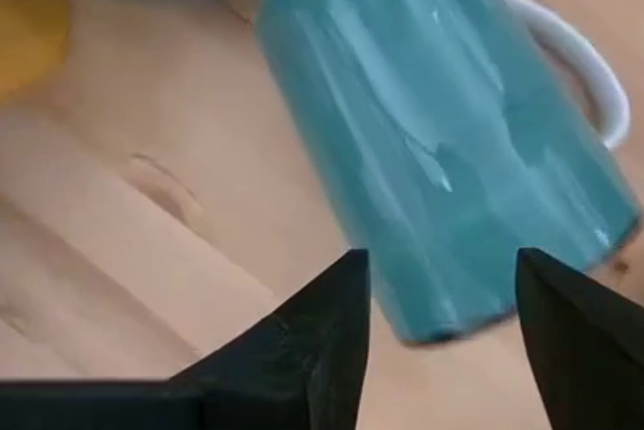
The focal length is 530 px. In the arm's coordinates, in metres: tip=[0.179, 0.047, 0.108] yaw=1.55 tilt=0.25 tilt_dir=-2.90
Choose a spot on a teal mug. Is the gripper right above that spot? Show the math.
Teal mug: pixel (443, 126)
Spot straight below the gripper: (446, 231)
Gap right in the picture ≈ -0.002 m
Gap up in the picture ≈ 0.028 m
Picture right, in the arm's axes = (cos(yaw), sin(yaw)) = (cos(1.55), sin(1.55)) = (0.021, 1.000)
Picture up, in the arm's axes = (-sin(yaw), cos(yaw)) = (-1.000, 0.021)
Move = gap right * picture right + gap up * picture up = -0.002 * (0.021, 1.000) + 0.028 * (-1.000, 0.021) = (-0.028, -0.001) m
Goal = tip + move = (0.179, 0.047) + (-0.028, -0.001) = (0.151, 0.046) m
Length of the move = sqrt((-0.028)^2 + (-0.001)^2) = 0.028 m
Lined up (within 0.02 m)? 0.028 >= 0.02, so no
